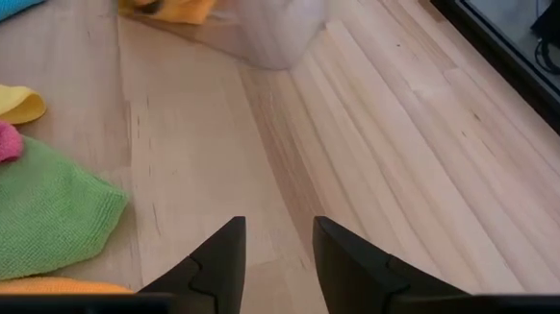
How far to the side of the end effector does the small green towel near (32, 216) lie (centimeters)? 15.4 cm left or so.
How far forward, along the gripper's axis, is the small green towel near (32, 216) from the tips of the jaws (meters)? Roughly 0.080 m ahead of the tips.
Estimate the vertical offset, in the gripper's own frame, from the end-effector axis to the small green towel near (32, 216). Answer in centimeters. It's 3.9 cm down in the gripper's frame.
